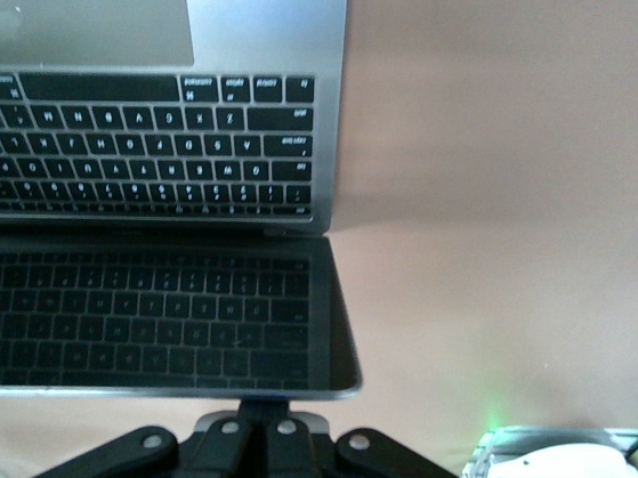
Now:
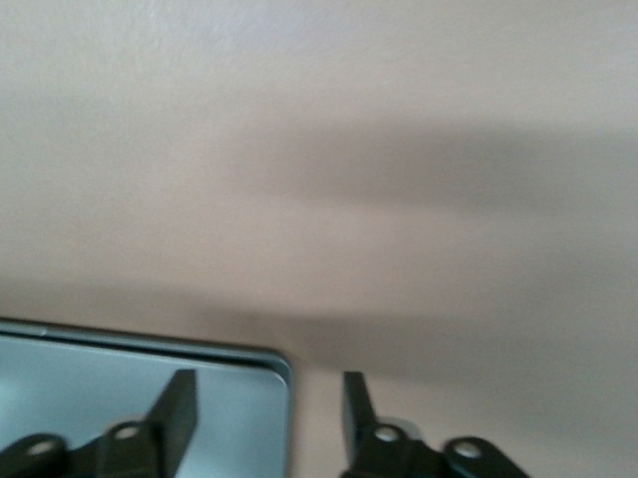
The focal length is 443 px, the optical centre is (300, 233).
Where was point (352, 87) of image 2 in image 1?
out of view
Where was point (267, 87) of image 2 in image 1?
out of view
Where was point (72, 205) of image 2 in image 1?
out of view
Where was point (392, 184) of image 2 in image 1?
out of view
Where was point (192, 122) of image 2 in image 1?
out of view
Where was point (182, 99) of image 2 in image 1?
out of view
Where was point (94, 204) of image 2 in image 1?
out of view
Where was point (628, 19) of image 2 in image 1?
out of view
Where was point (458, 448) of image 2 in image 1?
on the gripper
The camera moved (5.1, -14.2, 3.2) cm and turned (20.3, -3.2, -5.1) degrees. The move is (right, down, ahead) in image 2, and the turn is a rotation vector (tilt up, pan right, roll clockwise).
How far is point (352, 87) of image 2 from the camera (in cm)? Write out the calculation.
Same point in image 1: out of view, so can't triangulate
Estimated depth: about 17.8 cm
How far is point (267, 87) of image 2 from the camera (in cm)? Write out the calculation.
Same point in image 1: out of view, so can't triangulate
Estimated depth: about 18.1 cm
